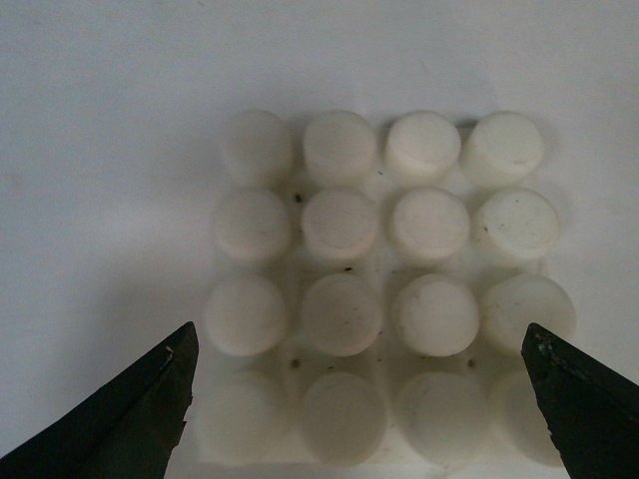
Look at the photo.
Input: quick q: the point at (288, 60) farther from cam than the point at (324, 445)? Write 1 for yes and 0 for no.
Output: 1
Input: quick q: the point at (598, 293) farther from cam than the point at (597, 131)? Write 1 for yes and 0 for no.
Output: 0
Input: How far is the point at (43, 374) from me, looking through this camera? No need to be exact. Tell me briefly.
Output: It's 143 mm away.
